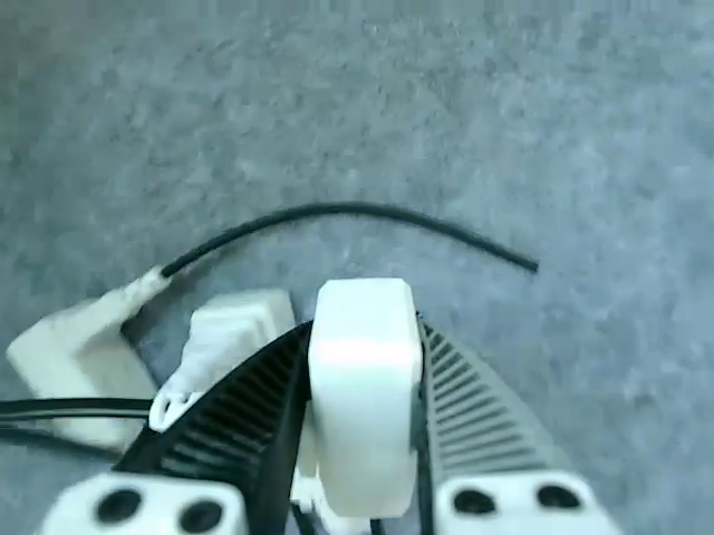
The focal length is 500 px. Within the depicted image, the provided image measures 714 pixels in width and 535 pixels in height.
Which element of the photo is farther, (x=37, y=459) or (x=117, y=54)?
(x=37, y=459)

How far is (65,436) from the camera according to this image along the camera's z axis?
0.550ft

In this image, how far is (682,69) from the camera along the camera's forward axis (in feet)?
0.459

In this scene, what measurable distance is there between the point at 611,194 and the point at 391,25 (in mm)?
83

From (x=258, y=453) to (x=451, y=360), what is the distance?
0.046 metres

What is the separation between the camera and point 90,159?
0.584 ft

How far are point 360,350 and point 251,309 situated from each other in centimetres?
5.9

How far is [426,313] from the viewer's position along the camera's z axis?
16.8 cm

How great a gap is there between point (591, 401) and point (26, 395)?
0.213 metres

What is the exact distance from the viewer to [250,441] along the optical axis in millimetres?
90

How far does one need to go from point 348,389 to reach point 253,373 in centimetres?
2.1

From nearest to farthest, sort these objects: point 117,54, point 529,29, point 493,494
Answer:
point 493,494 < point 529,29 < point 117,54

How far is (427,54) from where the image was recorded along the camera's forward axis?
15.1 centimetres

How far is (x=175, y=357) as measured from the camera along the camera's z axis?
0.189 metres

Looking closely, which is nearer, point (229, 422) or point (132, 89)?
point (229, 422)

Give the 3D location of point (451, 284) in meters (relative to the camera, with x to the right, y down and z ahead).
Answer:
(0.031, 0.005, 0.164)

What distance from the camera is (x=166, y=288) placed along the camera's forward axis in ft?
0.601

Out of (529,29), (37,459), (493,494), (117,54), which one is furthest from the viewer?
(37,459)

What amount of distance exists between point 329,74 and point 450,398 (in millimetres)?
108

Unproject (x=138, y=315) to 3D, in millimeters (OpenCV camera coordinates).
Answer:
(-80, 17, 187)

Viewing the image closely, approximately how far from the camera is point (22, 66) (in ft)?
0.573

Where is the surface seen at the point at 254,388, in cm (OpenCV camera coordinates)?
(-2.1, 2.5, 10.3)
